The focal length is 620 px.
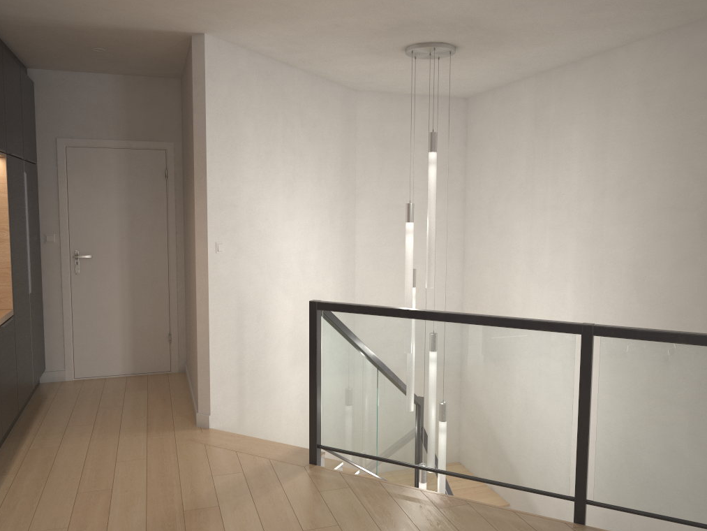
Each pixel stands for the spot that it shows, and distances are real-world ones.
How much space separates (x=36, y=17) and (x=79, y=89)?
162cm

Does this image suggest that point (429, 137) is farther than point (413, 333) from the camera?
Yes

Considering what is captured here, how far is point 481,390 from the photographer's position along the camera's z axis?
327cm

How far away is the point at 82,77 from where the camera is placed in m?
5.34

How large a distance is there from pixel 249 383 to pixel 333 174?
83.5 inches

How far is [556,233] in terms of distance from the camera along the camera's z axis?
16.8 ft

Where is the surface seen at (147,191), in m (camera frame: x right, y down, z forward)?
(-1.86, -0.67, 5.59)

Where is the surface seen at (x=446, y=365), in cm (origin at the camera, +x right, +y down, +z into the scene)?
(50, 54, 335)

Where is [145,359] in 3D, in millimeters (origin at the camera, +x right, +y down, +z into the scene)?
(-1922, 867, 5722)

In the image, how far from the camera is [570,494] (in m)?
5.03

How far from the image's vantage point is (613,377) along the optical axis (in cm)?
297

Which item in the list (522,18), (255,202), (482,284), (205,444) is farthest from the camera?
(482,284)

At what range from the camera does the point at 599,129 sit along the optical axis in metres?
4.61

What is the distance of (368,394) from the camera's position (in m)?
3.58

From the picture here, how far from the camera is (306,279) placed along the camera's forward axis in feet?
17.8

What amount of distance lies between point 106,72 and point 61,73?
37 cm

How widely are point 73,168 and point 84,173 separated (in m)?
0.10

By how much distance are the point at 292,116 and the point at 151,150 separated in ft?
4.61

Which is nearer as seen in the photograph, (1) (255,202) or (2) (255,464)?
(2) (255,464)

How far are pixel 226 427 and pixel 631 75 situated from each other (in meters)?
3.80

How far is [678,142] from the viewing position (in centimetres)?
392

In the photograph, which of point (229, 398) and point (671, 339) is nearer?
point (671, 339)

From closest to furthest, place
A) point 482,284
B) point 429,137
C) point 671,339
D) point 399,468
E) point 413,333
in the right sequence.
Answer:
point 671,339 → point 413,333 → point 429,137 → point 399,468 → point 482,284
